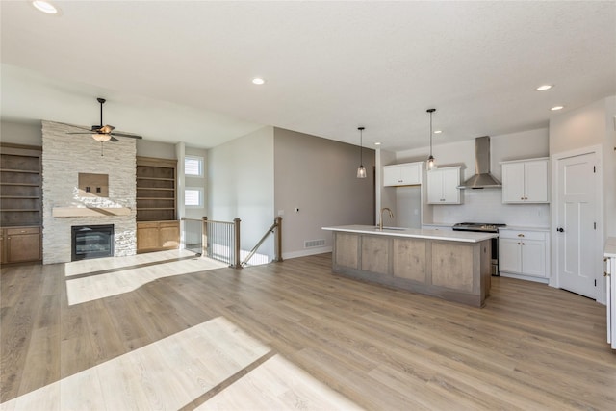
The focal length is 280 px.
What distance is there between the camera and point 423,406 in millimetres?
1879

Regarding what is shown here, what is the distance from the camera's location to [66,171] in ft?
21.9

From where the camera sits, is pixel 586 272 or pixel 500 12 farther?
pixel 586 272

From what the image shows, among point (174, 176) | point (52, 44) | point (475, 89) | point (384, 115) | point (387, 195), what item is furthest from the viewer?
point (174, 176)

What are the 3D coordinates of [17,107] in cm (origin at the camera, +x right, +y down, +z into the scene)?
(-562, -190, 547)

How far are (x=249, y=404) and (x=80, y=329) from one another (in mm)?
2388

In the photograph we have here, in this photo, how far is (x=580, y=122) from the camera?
4.16m

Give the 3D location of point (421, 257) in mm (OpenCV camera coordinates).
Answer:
(1698, 780, 4242)

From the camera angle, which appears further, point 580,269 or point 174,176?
point 174,176

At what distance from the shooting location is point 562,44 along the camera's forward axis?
99.1 inches

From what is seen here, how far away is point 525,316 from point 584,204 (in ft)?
6.82

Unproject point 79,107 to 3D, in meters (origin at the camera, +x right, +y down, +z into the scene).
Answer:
(-4.43, -1.90, 5.47)

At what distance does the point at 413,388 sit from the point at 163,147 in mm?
9015

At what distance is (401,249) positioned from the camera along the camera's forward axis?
4.46 m

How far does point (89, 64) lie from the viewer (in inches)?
115

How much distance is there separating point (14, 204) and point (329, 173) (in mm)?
7673

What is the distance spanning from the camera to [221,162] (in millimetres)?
8773

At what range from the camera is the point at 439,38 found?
2.44 m

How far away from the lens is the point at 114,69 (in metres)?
3.04

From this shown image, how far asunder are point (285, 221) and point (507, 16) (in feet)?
17.8

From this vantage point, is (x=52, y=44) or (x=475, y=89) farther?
(x=475, y=89)

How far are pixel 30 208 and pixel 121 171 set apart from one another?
6.97 feet

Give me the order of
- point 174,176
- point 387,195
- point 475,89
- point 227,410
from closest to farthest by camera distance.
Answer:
point 227,410
point 475,89
point 387,195
point 174,176
